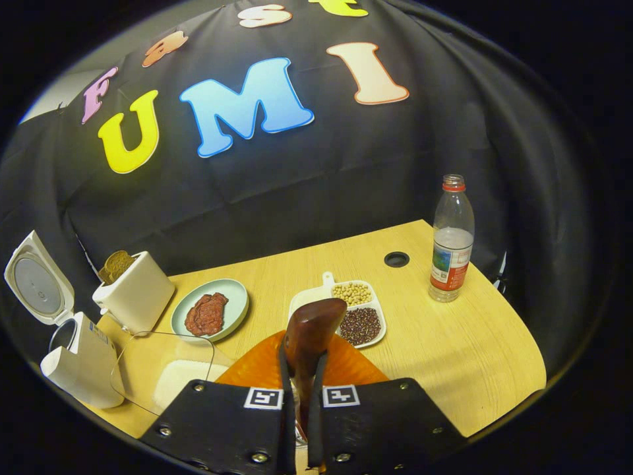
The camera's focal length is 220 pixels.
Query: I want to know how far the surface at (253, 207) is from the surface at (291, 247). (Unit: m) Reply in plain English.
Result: The surface at (291, 247) lies at a distance from the surface at (253, 207) of about 0.18 metres.
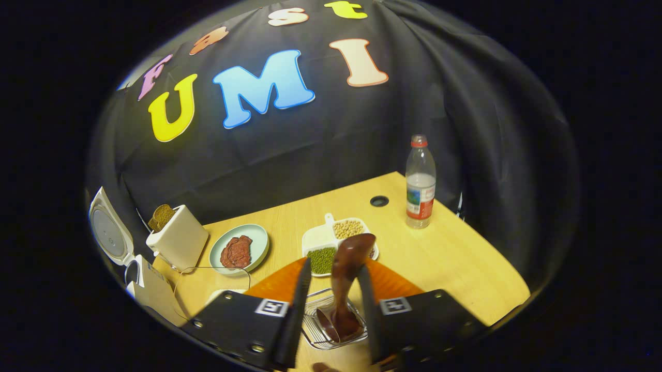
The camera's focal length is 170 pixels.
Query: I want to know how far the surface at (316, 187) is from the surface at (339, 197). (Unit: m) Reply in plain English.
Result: The surface at (339, 197) lies at a distance from the surface at (316, 187) of about 0.15 metres.
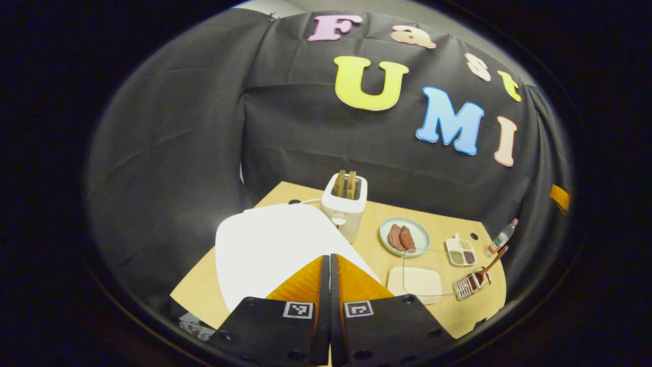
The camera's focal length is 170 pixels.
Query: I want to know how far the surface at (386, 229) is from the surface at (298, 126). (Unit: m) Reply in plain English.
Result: The surface at (298, 126) lies at a distance from the surface at (386, 229) of about 0.70 metres.
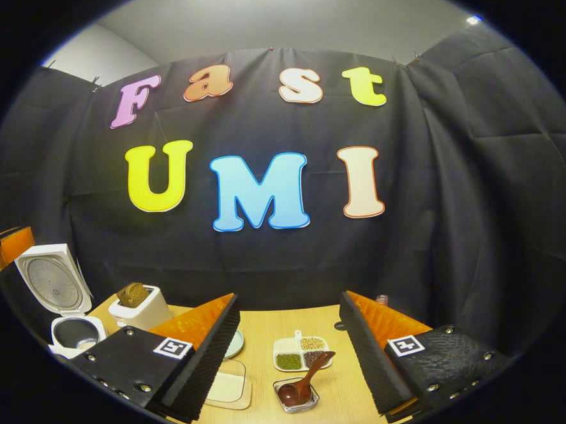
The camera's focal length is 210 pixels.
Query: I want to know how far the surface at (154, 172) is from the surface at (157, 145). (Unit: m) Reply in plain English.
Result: The surface at (157, 145) lies at a distance from the surface at (154, 172) of about 0.13 metres.
